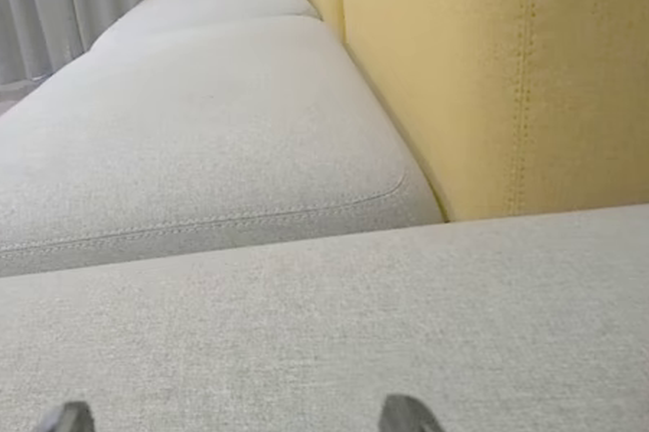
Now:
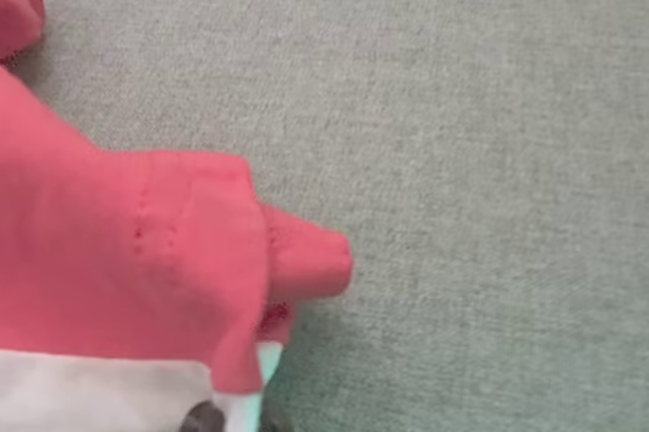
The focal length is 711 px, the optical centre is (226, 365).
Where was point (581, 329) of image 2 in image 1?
out of view
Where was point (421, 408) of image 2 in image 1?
out of view
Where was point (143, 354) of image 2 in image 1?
out of view
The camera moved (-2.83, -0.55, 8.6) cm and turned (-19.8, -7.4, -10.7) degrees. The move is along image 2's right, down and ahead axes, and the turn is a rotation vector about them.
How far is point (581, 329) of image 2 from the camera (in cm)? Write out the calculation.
Match in image 1: out of view, so can't triangulate
Depth by eye ≈ 12.5 cm
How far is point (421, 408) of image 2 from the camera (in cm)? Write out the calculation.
Match in image 1: out of view, so can't triangulate
Depth by eye ≈ 11.9 cm
